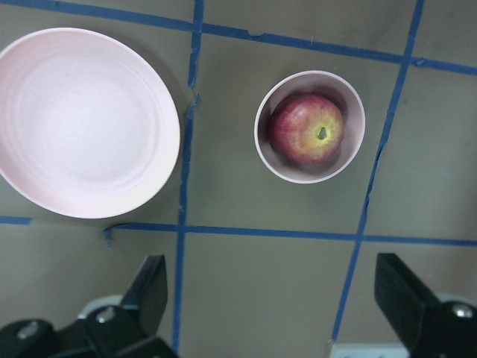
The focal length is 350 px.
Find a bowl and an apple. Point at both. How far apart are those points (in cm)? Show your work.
Bowl: at (323, 83), depth ≈ 37.3 cm
Apple: at (305, 128), depth ≈ 35.1 cm
Difference in the image plane ≈ 5.6 cm
Depth difference = 37.3 − 35.1 = 2.2 cm
Straight-line distance = √(difference in the image plane² + depth difference²) = √(5.6² + 2.2²) = 6.0 cm
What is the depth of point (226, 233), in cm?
45.6
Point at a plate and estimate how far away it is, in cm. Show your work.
Pixel: (90, 136)
Edges: (89, 30), (89, 218)
Size in pixels = 218 − 30 = 188 px
True size ≈ 20.0 cm
Distance = focal length × true size ÷ size in pixels = 350 × 20.0 ÷ 188 = 37.2 cm
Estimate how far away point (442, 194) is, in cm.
48.0
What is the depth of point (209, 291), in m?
0.483
